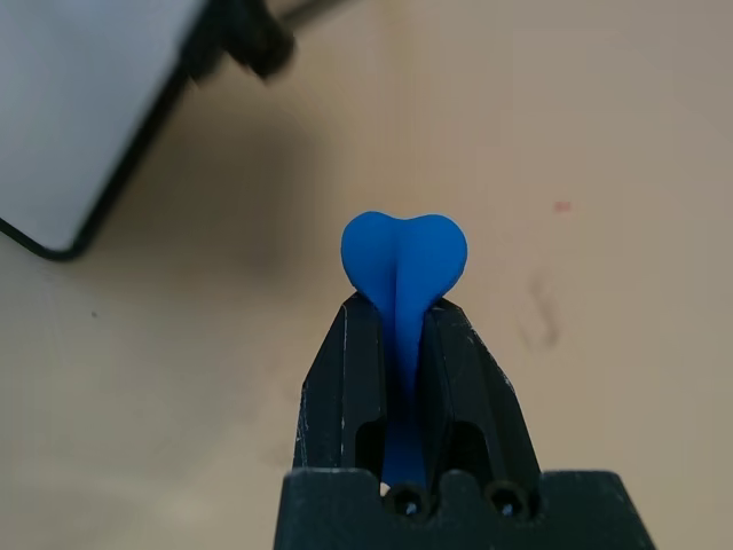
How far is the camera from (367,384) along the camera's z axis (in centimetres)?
8.3

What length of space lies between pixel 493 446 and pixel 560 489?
0.042 feet

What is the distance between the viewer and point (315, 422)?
0.252 ft

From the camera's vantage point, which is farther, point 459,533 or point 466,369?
point 466,369

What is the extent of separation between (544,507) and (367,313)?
2.10 inches

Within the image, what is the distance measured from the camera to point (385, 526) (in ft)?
0.185

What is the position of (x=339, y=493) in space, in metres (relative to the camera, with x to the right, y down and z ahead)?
(-0.003, 0.029, 0.059)

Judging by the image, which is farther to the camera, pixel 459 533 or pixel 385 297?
pixel 385 297

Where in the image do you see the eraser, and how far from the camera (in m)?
(403,267), 0.108 m

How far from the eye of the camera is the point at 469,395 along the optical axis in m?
0.082

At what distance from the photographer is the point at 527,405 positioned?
0.208 meters

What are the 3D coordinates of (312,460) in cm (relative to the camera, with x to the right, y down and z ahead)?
(-0.8, 2.9, 7.1)

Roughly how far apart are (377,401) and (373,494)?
0.83 inches

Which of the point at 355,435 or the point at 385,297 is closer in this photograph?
the point at 355,435

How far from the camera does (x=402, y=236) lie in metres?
0.111

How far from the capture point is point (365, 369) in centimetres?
8.6

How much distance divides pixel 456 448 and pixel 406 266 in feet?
0.142

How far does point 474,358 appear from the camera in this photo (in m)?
0.091
